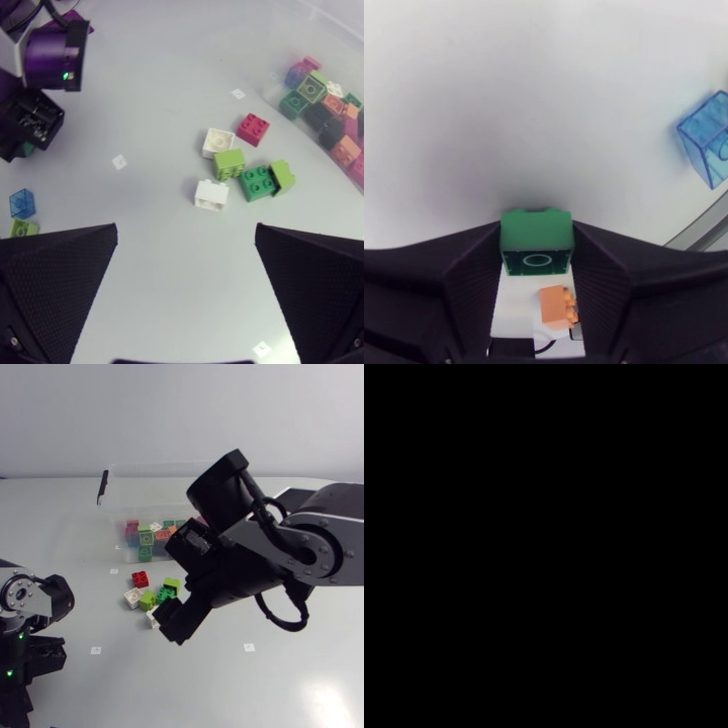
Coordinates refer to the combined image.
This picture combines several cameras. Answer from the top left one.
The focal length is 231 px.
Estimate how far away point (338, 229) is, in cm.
23.7
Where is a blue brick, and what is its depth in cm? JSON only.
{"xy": [23, 202], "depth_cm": 24.1}
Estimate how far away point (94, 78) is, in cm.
35.9
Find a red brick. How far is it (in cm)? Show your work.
Location: (254, 127)
Edges: (241, 122), (263, 136)
Span in the image = √((263 - 241)² + (136 - 122)²) = 26 px
Real span ≈ 3.3 cm
Depth = focal length × real span / span in the image = 231 × 3.3 / 26 = 29.3 cm
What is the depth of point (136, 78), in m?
0.352
